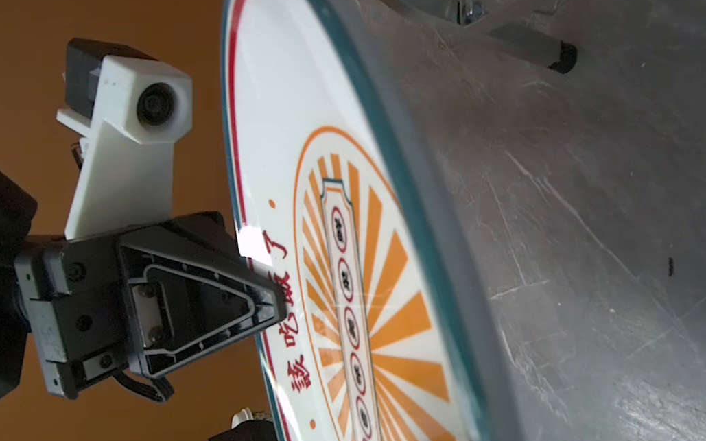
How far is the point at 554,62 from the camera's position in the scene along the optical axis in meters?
0.260

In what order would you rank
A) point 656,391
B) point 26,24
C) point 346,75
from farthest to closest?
point 26,24
point 656,391
point 346,75

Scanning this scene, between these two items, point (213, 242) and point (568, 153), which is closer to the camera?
point (213, 242)

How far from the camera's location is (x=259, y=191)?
0.198 meters

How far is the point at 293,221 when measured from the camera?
172 mm

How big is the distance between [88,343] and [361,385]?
152 millimetres

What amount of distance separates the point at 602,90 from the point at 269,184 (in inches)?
7.46

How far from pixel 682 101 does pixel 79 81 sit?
0.278 m

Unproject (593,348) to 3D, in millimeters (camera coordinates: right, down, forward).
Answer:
(139, 69, 245)

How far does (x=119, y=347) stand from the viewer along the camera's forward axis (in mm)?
239

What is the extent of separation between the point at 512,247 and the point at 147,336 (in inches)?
8.65

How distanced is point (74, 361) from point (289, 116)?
0.533 feet

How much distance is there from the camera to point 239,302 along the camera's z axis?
237mm

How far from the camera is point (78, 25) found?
648 mm

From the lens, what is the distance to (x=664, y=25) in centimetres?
21.3

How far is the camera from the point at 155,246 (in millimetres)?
222

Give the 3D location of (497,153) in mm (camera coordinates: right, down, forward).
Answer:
(104, -44, 320)

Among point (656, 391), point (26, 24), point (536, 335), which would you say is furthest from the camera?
point (26, 24)

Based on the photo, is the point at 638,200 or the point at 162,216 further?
the point at 162,216

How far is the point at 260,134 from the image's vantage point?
0.176 meters

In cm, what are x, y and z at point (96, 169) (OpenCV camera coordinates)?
(-11.4, -2.1, 23.3)

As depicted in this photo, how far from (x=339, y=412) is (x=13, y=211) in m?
0.217

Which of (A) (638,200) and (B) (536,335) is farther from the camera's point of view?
(B) (536,335)
